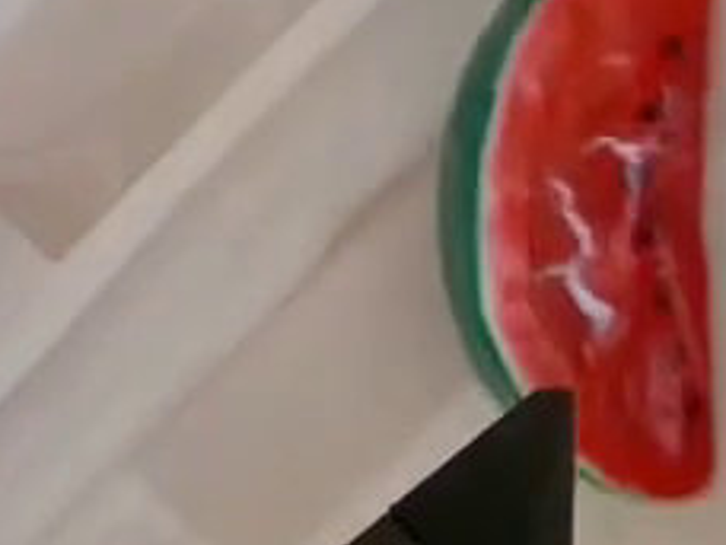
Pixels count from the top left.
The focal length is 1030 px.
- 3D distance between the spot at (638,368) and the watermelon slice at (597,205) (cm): 4.1
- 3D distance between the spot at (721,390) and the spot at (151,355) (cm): 15.0
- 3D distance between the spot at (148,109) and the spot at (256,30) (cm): 3.4
